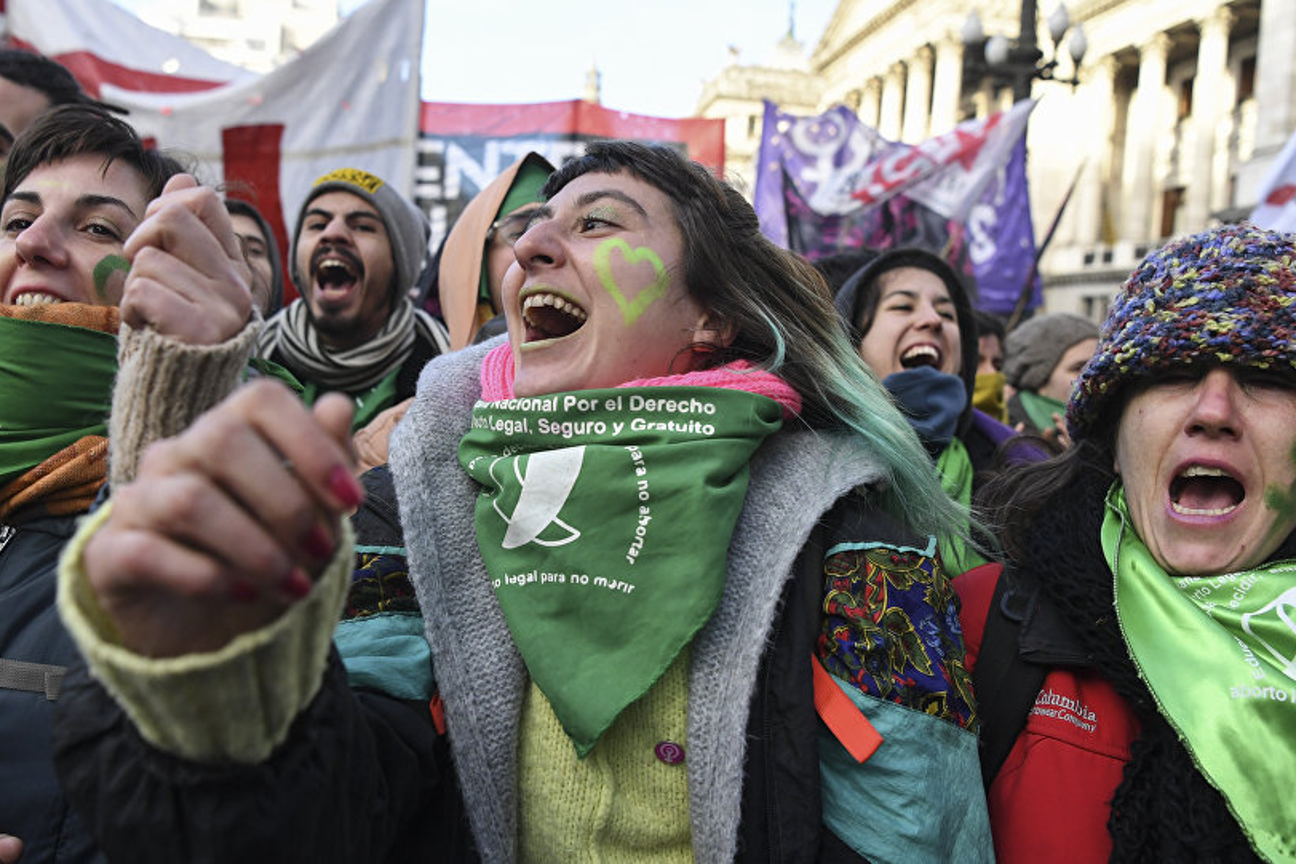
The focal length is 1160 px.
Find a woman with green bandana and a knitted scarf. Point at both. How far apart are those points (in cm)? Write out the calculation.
Woman with green bandana: pixel (929, 368), depth ≈ 171.8 cm
Knitted scarf: pixel (353, 361), depth ≈ 184.6 cm
Difference in the image plane ≈ 87.8 cm
Depth difference = 184.6 - 171.8 = 12.8 cm
Distance = √(difference in the image plane² + depth difference²) = √(87.8² + 12.8²) = 88.7 cm
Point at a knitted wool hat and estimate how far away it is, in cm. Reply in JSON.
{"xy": [392, 221], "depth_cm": 193.9}
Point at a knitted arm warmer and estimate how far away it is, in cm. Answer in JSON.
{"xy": [219, 679], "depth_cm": 65.4}
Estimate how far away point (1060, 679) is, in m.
1.045
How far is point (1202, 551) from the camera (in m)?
1.037
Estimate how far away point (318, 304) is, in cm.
187.4
